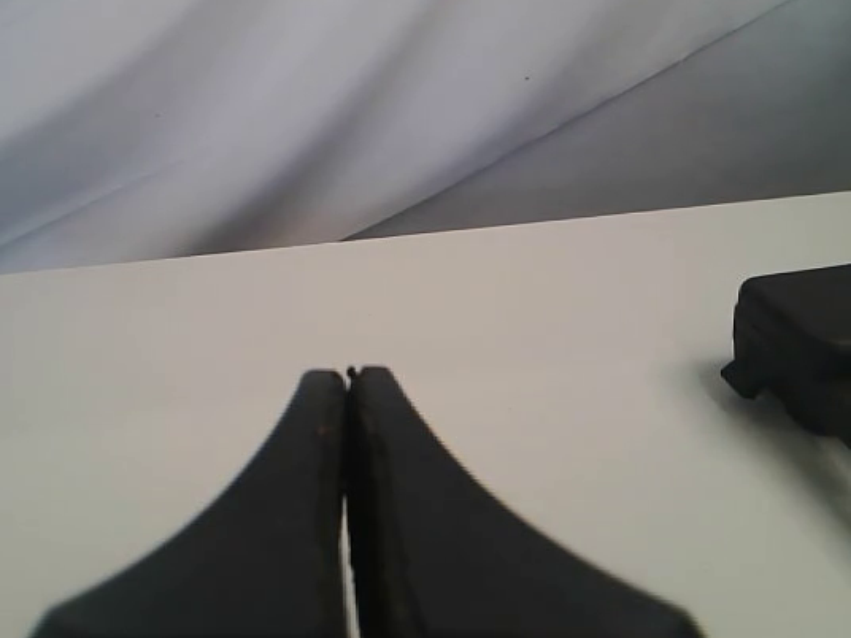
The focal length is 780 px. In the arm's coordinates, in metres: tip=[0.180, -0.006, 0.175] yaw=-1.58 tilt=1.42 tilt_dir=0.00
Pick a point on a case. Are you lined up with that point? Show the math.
Case: pixel (797, 340)
Where the gripper would land, going straight down: below the image
Error right in the image: about 0.215 m
Error up in the image: about 0.239 m
Image right, in the arm's axes = (cos(yaw), sin(yaw)) = (cos(-1.58), sin(-1.58)) = (-0.009, -1.000)
Image up, in the arm's axes = (-sin(yaw), cos(yaw)) = (1.000, -0.009)
Move = error right * image right + error up * image up = 0.215 * (-0.009, -1.000) + 0.239 * (1.000, -0.009) = (0.237, -0.217) m
Goal = tip + move = (0.180, -0.006) + (0.237, -0.217) = (0.417, -0.223) m
Distance to move = sqrt(0.237^2 + (-0.217)^2) = 0.321 m
Lined up (within 0.02 m)? 0.321 >= 0.02, so no
